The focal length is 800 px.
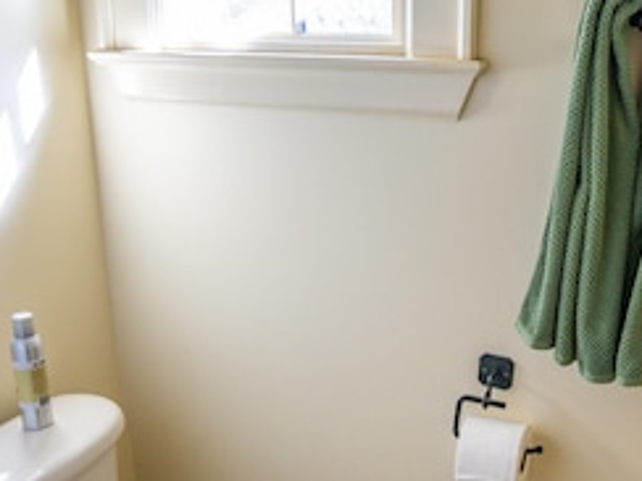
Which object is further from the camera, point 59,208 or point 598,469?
point 59,208

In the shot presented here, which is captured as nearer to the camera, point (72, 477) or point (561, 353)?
point (561, 353)

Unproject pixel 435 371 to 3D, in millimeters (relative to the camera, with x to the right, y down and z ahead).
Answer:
(229, 259, 1540)

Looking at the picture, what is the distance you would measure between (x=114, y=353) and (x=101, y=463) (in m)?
0.40

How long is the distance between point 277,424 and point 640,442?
30.6 inches

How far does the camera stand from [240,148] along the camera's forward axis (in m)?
1.62

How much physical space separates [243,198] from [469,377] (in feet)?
1.89

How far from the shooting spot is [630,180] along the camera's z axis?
120 cm

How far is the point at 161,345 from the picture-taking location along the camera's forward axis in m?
1.87

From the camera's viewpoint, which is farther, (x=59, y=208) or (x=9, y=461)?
(x=59, y=208)

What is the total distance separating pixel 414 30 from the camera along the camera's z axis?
1.38 metres

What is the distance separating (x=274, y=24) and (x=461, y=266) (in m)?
0.60

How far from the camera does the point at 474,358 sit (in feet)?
4.90

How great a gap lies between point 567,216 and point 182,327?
0.93 meters

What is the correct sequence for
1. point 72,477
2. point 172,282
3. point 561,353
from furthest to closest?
point 172,282 > point 72,477 > point 561,353

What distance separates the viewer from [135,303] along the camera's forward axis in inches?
73.5

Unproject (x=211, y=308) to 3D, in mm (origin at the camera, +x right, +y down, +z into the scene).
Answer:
(-221, 149, 1767)

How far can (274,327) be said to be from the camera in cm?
170

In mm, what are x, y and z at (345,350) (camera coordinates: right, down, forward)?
(59, 226, 1630)

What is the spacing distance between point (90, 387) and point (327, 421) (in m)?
0.55

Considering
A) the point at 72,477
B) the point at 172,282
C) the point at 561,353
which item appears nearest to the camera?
the point at 561,353

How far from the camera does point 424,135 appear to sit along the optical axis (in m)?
1.42

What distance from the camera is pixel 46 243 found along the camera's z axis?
1.71m
